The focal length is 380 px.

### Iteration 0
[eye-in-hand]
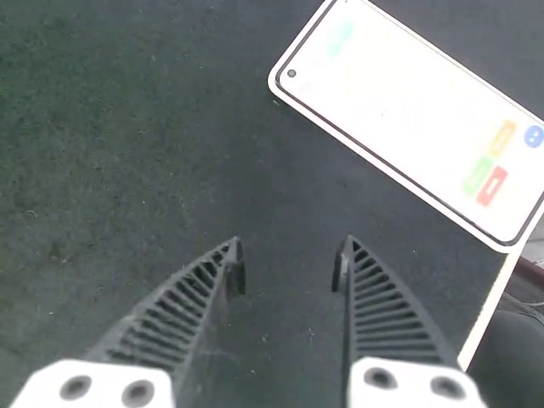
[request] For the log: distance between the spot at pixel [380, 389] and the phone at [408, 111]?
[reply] 17.2cm.
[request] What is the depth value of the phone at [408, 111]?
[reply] 21.3cm.
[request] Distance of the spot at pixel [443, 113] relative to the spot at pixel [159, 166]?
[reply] 15.7cm.

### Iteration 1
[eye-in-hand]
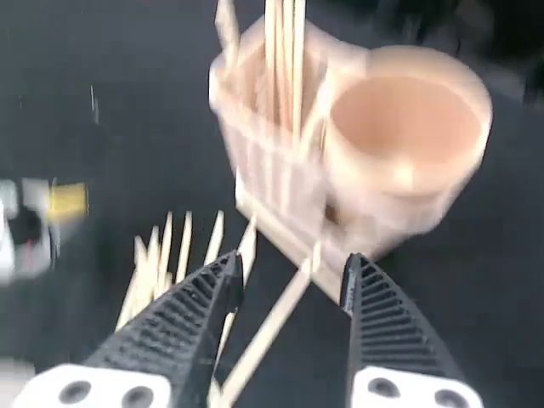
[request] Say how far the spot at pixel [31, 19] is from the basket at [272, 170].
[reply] 35.6cm.
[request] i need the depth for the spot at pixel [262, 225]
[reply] 34.8cm.
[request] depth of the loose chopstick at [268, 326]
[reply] 32.0cm.
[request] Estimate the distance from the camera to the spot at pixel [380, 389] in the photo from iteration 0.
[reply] 7.3cm.
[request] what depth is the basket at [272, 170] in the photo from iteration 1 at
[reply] 27.1cm.
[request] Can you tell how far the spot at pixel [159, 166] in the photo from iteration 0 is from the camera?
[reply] 20.6cm.
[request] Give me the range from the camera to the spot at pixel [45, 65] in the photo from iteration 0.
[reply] 21.0cm.
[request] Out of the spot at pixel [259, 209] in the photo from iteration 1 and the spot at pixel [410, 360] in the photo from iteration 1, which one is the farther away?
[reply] The spot at pixel [259, 209] in the photo from iteration 1.
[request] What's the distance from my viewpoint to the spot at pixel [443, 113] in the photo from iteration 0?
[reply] 21.3cm.
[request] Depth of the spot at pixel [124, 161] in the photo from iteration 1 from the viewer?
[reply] 37.0cm.
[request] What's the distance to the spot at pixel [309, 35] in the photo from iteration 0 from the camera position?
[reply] 21.6cm.
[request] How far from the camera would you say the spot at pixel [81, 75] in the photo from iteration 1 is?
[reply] 40.3cm.
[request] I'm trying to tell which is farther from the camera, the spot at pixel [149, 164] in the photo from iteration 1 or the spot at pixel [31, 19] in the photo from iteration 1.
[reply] The spot at pixel [31, 19] in the photo from iteration 1.
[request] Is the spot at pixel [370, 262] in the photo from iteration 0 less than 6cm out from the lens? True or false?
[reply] False.
